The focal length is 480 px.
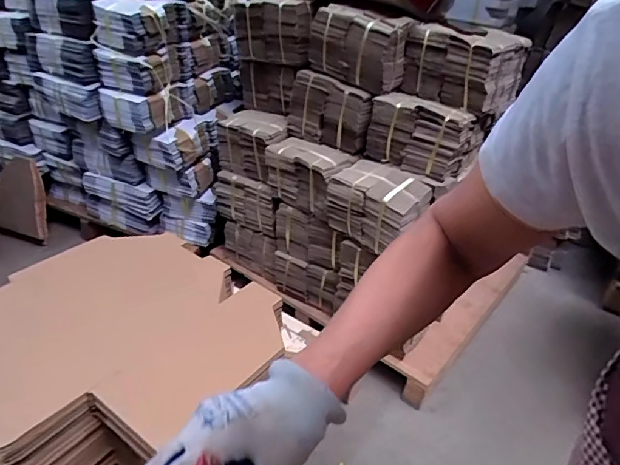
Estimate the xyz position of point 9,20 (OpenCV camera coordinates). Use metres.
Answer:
(-0.954, -0.673, 1.520)

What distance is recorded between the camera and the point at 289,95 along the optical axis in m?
1.52

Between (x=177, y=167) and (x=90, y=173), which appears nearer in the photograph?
(x=177, y=167)

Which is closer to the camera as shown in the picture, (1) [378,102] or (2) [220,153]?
(1) [378,102]

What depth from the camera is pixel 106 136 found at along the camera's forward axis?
1667 millimetres

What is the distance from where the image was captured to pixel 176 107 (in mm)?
1617

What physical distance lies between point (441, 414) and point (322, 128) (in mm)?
951

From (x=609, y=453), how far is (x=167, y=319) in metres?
0.91

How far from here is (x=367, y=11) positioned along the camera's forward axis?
4.372 feet

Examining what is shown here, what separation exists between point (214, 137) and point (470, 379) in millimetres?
1281

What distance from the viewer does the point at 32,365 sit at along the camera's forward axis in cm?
99.5

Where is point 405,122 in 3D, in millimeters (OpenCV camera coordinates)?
(251, -289, 1261)

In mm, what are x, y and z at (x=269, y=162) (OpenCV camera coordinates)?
(-125, -215, 1473)

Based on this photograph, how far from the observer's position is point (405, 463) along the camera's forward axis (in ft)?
4.29

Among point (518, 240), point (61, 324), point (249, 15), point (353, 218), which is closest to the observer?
point (518, 240)

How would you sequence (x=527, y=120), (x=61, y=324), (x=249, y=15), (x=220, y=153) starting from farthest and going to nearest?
(x=220, y=153)
(x=249, y=15)
(x=61, y=324)
(x=527, y=120)

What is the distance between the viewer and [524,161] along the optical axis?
0.31 meters

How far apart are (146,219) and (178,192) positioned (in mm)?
220

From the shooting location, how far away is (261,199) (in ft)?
5.21

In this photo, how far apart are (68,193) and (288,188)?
39.56 inches

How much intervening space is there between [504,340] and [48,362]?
1617mm

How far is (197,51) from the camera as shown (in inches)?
67.83

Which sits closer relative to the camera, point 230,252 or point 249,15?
point 249,15
